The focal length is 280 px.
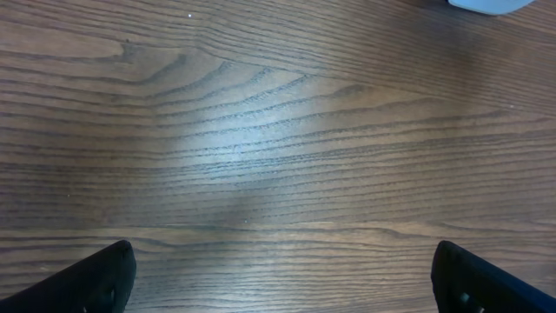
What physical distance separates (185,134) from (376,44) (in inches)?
7.07

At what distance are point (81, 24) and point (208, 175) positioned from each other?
125 mm

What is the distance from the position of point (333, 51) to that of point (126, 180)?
0.185 m

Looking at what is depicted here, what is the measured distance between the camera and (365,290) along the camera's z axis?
9.86 inches

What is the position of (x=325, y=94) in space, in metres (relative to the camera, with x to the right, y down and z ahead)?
(0.038, -0.052, 0.232)

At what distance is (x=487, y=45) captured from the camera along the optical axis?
0.290m

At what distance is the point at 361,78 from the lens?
243 mm

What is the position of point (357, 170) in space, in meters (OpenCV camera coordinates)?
(0.068, 0.012, 0.244)

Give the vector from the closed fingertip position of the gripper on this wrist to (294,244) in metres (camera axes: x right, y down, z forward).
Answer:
(0.014, 0.037, 0.132)

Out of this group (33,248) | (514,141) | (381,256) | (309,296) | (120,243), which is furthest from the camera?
(514,141)

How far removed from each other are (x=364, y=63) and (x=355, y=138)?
0.217ft

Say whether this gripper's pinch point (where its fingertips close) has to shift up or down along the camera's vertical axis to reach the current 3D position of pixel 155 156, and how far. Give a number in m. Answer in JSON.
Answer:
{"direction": "up", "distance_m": 0.034}

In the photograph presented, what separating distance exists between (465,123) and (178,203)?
281mm

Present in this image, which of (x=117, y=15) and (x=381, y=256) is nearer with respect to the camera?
(x=117, y=15)

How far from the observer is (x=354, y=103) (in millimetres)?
241

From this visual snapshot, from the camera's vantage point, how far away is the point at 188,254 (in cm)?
20.2

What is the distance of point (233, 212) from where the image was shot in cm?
21.1

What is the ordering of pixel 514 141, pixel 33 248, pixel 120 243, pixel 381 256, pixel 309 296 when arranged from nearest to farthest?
pixel 120 243 → pixel 33 248 → pixel 309 296 → pixel 381 256 → pixel 514 141

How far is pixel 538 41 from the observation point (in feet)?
1.032

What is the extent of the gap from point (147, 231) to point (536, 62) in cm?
43.0

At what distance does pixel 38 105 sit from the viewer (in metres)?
0.171

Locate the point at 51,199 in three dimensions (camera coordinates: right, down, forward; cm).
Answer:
(-14.2, 2.6, 17.4)

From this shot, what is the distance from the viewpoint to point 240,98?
0.210 m

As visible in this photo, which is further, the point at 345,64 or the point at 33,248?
the point at 345,64

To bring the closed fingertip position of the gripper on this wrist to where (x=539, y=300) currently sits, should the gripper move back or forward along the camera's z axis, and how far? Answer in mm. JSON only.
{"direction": "back", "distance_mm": 42}

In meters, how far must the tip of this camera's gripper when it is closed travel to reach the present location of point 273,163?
0.128

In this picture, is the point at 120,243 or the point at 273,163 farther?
the point at 273,163
